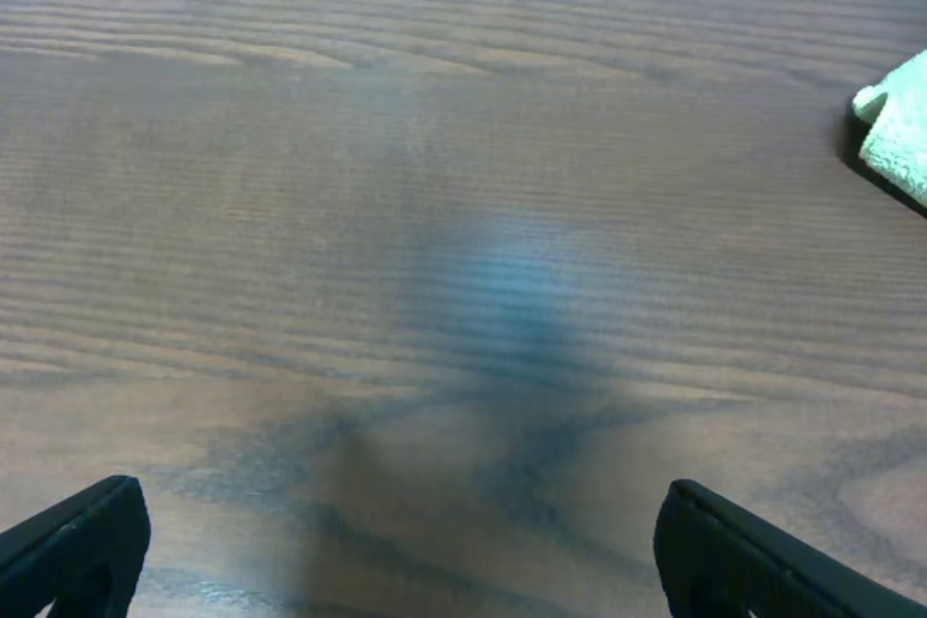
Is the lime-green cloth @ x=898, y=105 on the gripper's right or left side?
Right.

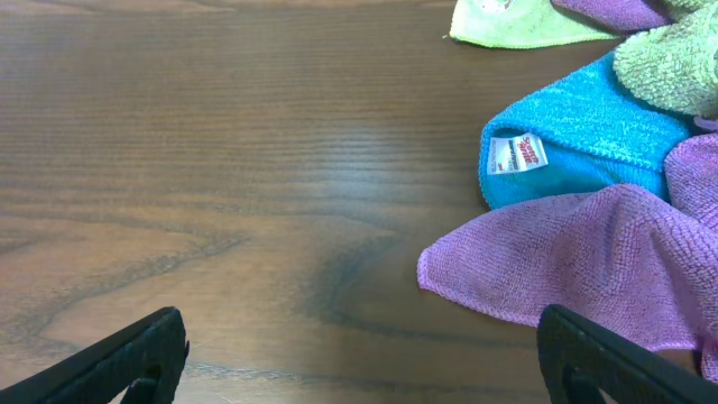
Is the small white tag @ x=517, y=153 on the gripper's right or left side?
Right.

